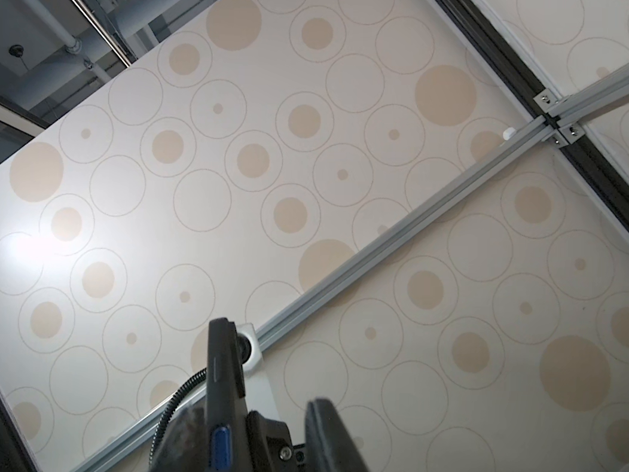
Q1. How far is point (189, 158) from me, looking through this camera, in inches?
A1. 27.2 in.

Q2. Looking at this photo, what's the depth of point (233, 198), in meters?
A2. 0.694 m.

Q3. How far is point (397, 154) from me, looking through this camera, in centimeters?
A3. 71.9 cm.

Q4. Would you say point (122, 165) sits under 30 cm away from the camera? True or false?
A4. False.

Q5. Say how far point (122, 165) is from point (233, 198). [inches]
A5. 8.4 in.

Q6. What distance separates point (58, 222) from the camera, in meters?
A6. 0.668 m.

